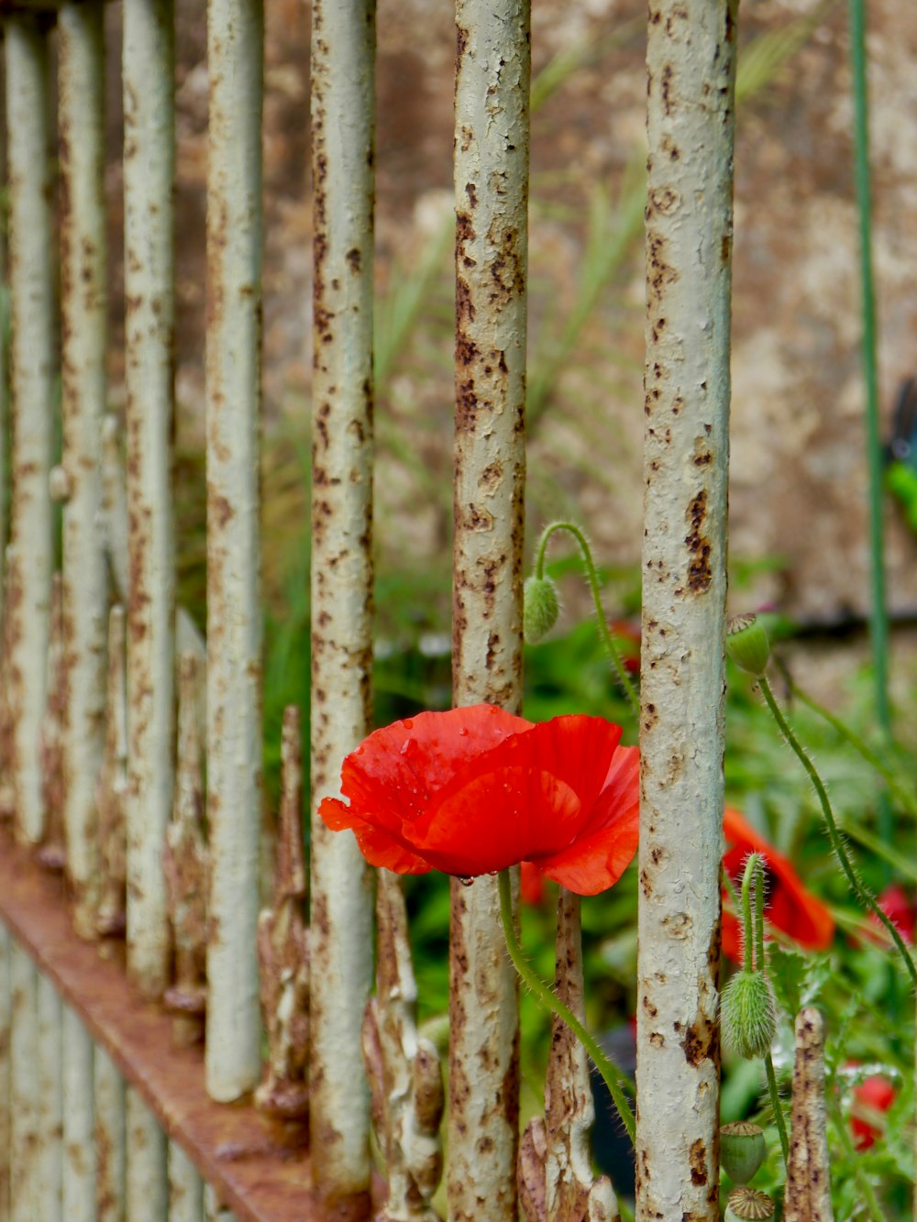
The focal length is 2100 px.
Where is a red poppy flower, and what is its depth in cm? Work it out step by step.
Position in the image: (493, 797)
Edges: (325, 799), (637, 804)
Span in the image = sqrt((637 - 325)^2 + (804 - 799)^2) = 312 px
Real span ≈ 7.2 cm
Distance = focal length * real span / span in the image = 2100 * 7.2 / 312 = 48.5 cm
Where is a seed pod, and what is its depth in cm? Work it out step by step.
Position in the image: (748, 1015)
Edges: (747, 972), (750, 1060)
Span in the image = sqrt((750 - 747)^2 + (1060 - 972)^2) = 88 px
Real span ≈ 2.0 cm
Distance = focal length * real span / span in the image = 2100 * 2.0 / 88 = 47.7 cm
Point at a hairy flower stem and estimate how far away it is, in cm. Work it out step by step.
Position in the image: (762, 965)
Edges: (752, 853), (784, 1166)
Span in the image = sqrt((784 - 752)^2 + (1166 - 853)^2) = 315 px
Real span ≈ 7.1 cm
Distance = focal length * real span / span in the image = 2100 * 7.1 / 315 = 47.3 cm
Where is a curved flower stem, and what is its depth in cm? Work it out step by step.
Position in the image: (564, 1009)
Edges: (498, 880), (635, 1137)
Span in the image = sqrt((635 - 498)^2 + (1137 - 880)^2) = 291 px
Real span ≈ 6.9 cm
Distance = focal length * real span / span in the image = 2100 * 6.9 / 291 = 49.8 cm
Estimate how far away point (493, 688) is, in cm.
54.5
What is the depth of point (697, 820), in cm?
47.3
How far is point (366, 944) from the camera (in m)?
0.62
